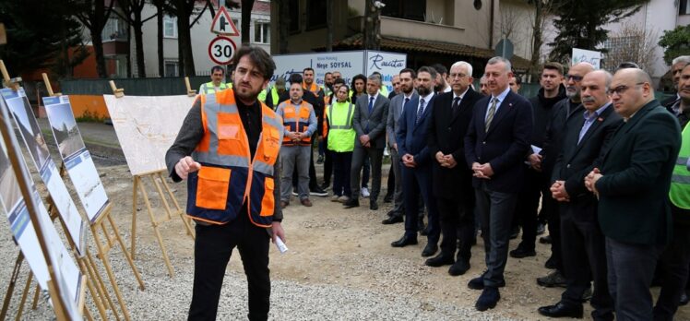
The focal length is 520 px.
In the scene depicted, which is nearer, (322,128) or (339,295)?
(339,295)

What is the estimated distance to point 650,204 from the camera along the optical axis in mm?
3152

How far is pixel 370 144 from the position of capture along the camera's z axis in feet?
25.1

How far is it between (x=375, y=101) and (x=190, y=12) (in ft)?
67.0

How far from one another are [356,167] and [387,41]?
1413 cm

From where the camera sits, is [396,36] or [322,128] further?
[396,36]

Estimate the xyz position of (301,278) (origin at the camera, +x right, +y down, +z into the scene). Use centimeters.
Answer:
(-42, 114, 499)

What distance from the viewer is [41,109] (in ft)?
80.1

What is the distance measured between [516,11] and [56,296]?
2914 cm

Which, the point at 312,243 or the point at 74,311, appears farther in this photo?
the point at 312,243

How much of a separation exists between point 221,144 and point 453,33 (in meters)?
23.0

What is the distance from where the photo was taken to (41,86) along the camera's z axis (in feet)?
103

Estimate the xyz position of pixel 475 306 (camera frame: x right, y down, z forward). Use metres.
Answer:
(1.08, 1.21, 4.28)

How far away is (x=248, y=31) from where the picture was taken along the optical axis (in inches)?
837

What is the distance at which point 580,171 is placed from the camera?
12.5ft

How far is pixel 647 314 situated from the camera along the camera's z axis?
321cm

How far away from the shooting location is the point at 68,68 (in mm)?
28406

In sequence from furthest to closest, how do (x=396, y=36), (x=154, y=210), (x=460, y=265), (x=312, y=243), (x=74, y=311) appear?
(x=396, y=36) → (x=154, y=210) → (x=312, y=243) → (x=460, y=265) → (x=74, y=311)

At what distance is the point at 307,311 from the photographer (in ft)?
13.7

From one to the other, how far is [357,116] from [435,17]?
59.1 ft

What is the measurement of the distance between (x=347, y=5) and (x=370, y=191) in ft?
50.0

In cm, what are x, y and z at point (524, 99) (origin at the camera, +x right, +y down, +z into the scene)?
(152, -52, 438)

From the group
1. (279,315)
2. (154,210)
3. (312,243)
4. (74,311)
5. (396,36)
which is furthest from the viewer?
(396,36)
